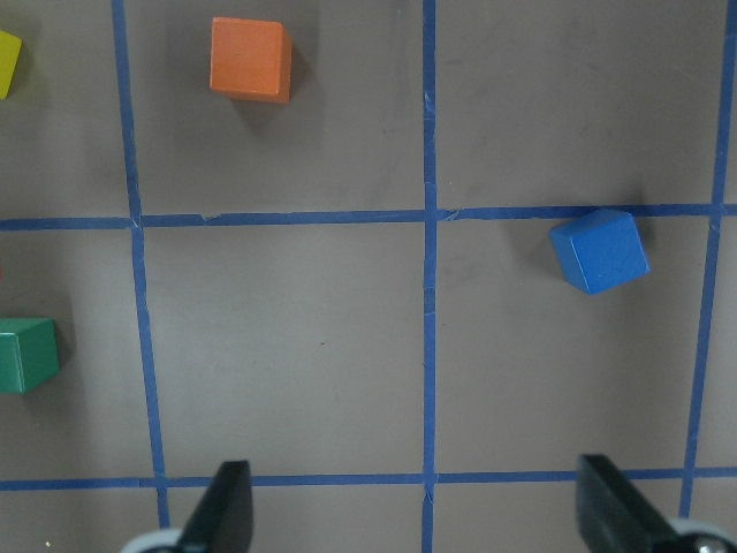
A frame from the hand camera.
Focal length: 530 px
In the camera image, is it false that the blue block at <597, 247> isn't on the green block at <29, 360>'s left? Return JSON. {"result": "no"}
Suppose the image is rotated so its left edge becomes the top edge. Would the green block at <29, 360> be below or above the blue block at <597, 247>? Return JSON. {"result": "above"}
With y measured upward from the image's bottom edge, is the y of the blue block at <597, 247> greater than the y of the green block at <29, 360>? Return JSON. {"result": "yes"}
